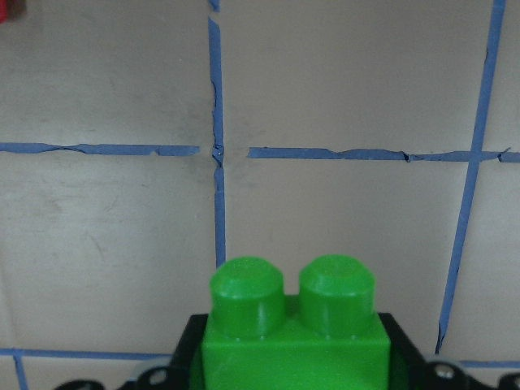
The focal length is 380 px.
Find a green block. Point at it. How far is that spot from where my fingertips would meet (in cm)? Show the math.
Where the fingertips would meet: pixel (290, 333), depth ≈ 16.0 cm
Green block: pixel (292, 333), depth ≈ 12.5 cm
Ahead = object depth - fingertip depth = 12.5 - 16.0 = -3.5 cm
Right of the fingertips ≈ -0.2 cm
Down from the fingertips ≈ -1.3 cm
Straight-line distance = √(ahead² + right² + down²) = √((-3.5)² + (-0.2)² + (-1.3)²) = 3.7 cm
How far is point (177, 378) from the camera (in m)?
0.108
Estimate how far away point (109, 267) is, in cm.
39.4
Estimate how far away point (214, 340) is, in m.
0.123
